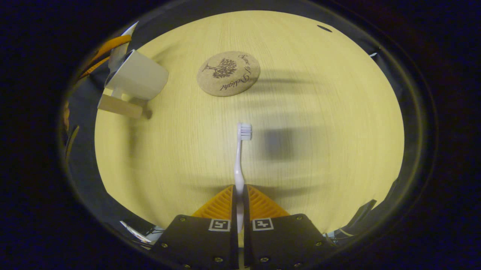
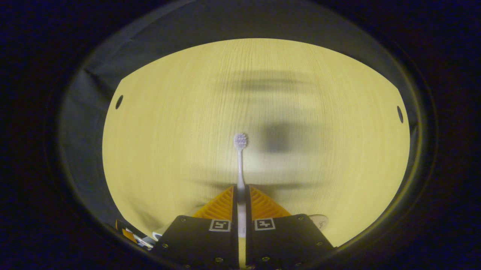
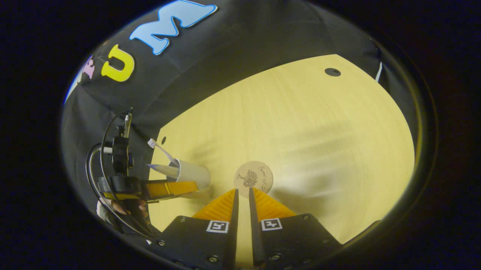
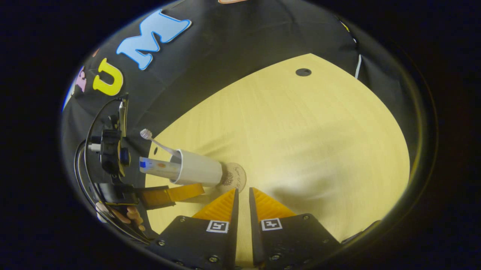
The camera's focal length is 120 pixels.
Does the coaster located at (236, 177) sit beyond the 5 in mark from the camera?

Yes

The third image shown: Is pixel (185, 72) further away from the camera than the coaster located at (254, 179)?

Yes

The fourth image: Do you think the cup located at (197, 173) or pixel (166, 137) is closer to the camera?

Between the cup located at (197, 173) and pixel (166, 137), the one more in the foreground is the cup located at (197, 173).

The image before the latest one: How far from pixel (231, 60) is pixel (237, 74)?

The distance separating pixel (237, 74) and pixel (231, 60) is roughly 3.0 in.

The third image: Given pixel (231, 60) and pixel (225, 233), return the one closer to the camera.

When pixel (231, 60) and pixel (225, 233) are compared by distance to the camera, the closer is pixel (225, 233).

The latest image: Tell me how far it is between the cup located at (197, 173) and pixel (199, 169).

The distance separating the cup located at (197, 173) and pixel (199, 169) is roughly 0.4 in.

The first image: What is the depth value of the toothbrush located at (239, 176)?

From the lens, the toothbrush located at (239, 176) is about 4.8 in away.

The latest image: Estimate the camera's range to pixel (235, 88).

The range from the camera to pixel (235, 88) is 16.7 in.

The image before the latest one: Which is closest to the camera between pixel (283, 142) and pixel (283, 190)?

When pixel (283, 142) and pixel (283, 190) are compared by distance to the camera, the closer is pixel (283, 190).

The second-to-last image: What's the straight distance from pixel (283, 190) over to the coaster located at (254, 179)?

The coaster located at (254, 179) lies at a distance from pixel (283, 190) of about 2.7 in.

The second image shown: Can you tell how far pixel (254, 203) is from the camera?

Pixel (254, 203) lies at roughly 3.9 in from the camera.

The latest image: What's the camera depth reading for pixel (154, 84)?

Relative to the camera, pixel (154, 84) sits at a depth of 15.5 in.

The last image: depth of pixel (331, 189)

The depth of pixel (331, 189) is 6.2 in.

